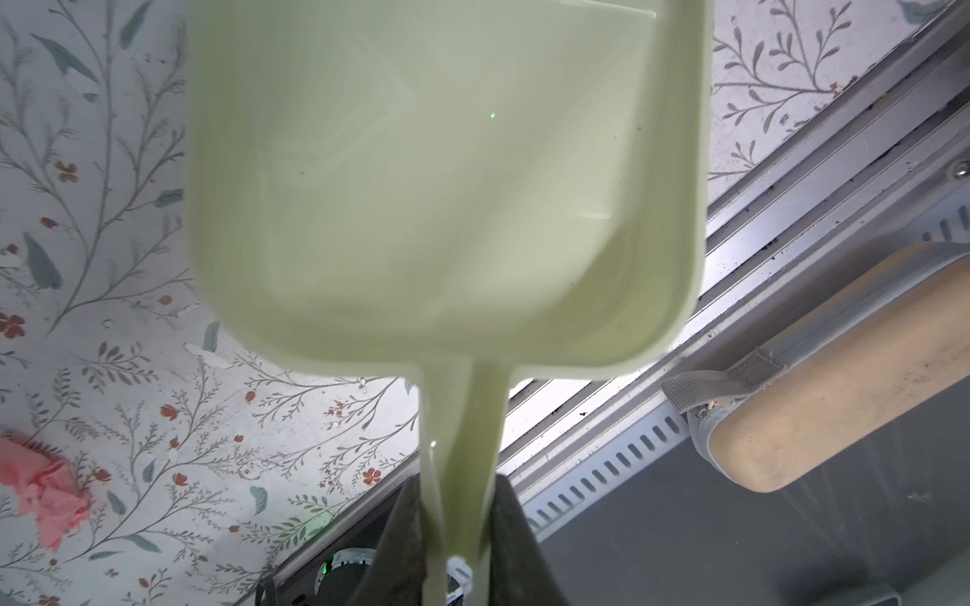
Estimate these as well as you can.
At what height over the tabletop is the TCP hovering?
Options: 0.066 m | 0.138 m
0.138 m
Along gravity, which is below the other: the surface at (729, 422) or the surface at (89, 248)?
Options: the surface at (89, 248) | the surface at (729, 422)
the surface at (89, 248)
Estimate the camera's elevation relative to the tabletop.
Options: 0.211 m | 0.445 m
0.211 m
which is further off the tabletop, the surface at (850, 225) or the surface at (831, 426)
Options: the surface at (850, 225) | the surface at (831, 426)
the surface at (831, 426)
